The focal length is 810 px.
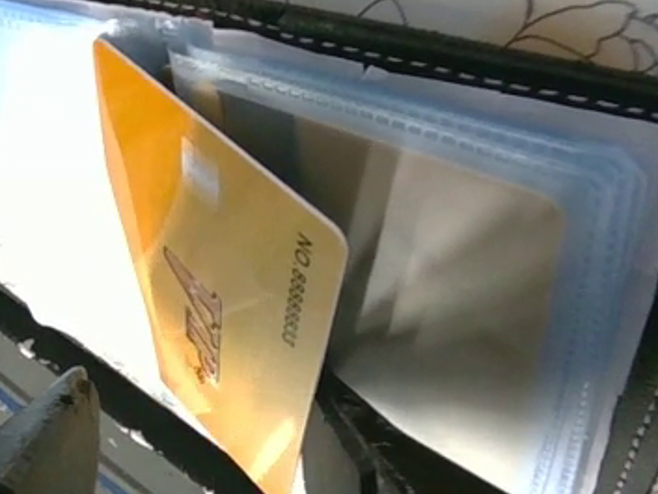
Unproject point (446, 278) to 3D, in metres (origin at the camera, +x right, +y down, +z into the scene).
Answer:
(0.015, 0.004, 0.112)

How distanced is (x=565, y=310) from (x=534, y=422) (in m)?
0.023

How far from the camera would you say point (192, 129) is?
113mm

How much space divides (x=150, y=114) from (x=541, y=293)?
0.194ft

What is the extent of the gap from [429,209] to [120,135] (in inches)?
1.94

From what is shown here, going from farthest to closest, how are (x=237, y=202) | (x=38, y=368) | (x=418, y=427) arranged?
(x=38, y=368) > (x=418, y=427) > (x=237, y=202)

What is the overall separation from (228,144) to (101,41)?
2.6 centimetres

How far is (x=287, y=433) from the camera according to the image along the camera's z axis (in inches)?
5.31

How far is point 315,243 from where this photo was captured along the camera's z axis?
108mm

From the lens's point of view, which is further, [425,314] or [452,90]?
[425,314]

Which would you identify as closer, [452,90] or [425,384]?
[452,90]

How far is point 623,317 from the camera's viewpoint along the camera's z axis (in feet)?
0.335

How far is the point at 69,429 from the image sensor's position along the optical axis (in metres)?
0.114

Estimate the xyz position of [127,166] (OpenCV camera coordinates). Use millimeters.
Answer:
(-32, -13, 126)

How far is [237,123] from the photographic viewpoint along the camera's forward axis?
11.7 cm

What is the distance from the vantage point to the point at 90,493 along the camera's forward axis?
13.6 cm

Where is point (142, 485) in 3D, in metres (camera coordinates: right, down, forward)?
(-0.068, 0.087, 0.285)

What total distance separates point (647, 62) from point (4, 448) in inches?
3.34

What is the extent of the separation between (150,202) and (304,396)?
1.55 inches

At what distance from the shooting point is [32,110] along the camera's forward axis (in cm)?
14.6

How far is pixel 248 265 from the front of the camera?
0.393 ft

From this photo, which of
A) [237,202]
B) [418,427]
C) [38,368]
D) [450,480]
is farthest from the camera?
[38,368]
